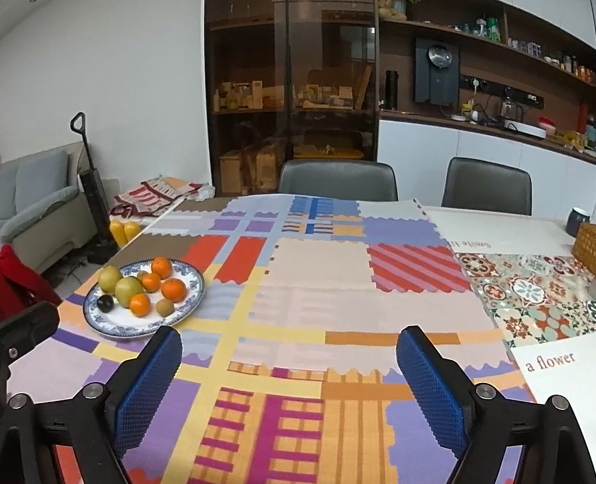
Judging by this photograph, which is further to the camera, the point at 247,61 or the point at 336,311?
the point at 247,61

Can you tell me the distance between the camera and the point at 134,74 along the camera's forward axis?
155.8 centimetres

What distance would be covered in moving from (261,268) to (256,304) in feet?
0.343

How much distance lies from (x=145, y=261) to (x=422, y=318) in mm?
505

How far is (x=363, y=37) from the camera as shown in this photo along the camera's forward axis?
1.172 metres

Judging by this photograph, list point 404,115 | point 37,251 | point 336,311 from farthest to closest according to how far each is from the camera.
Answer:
point 37,251
point 404,115
point 336,311

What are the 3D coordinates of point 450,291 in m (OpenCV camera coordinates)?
(0.266, 0.086, 0.471)

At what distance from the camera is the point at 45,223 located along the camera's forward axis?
145.6 centimetres

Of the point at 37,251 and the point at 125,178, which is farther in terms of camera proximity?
the point at 125,178

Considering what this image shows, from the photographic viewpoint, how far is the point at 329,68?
128.0 centimetres

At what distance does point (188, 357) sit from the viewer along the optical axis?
348 millimetres

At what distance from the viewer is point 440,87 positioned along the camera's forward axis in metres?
1.388

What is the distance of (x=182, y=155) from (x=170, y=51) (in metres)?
0.710

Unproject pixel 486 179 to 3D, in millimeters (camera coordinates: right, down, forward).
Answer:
(692, -230, 927)

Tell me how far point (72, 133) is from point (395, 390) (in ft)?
8.508

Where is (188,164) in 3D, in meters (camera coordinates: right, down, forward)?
(-0.712, -0.507, 1.825)

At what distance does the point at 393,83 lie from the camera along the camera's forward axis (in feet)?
4.415

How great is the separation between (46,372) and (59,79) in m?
2.497

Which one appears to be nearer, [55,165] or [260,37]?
[260,37]

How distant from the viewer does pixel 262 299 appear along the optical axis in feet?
1.511

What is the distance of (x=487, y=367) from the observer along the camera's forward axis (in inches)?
12.38

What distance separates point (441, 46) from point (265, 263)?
5.256 ft

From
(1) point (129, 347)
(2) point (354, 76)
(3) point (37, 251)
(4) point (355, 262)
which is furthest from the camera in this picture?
(3) point (37, 251)
